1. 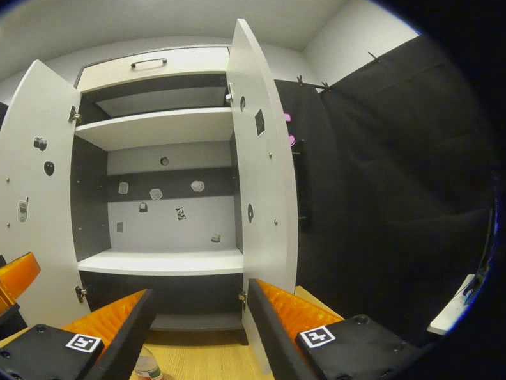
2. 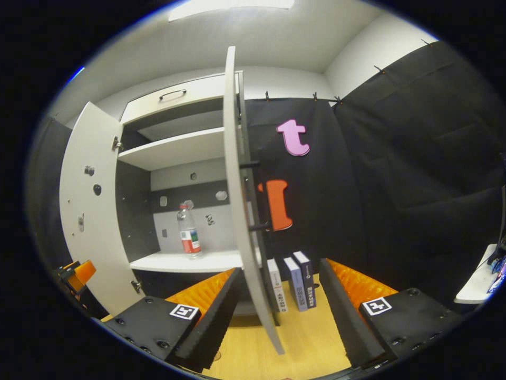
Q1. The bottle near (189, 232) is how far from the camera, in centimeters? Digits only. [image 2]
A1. 55.5

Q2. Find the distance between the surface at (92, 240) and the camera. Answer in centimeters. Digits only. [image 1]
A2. 49.4

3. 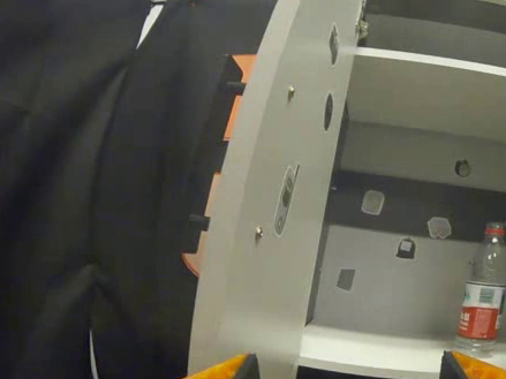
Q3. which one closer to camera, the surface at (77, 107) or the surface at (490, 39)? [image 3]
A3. surface at (490, 39)

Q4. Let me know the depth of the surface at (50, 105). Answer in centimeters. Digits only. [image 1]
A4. 26.9

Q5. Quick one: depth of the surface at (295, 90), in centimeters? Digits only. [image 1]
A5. 119.0

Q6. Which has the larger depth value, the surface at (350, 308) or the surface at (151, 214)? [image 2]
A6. surface at (151, 214)

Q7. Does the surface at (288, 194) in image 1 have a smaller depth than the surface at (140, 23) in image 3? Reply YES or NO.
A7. YES

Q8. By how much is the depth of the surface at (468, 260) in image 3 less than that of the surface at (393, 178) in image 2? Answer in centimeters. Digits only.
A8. 12.5

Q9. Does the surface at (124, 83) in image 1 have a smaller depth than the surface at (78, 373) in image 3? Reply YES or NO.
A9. YES

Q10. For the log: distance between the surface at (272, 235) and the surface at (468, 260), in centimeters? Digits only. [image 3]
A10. 51.5

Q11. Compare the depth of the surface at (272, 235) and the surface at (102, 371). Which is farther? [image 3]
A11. surface at (102, 371)

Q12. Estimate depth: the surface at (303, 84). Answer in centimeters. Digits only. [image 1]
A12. 122.2

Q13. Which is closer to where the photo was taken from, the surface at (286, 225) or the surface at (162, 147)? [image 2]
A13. surface at (162, 147)

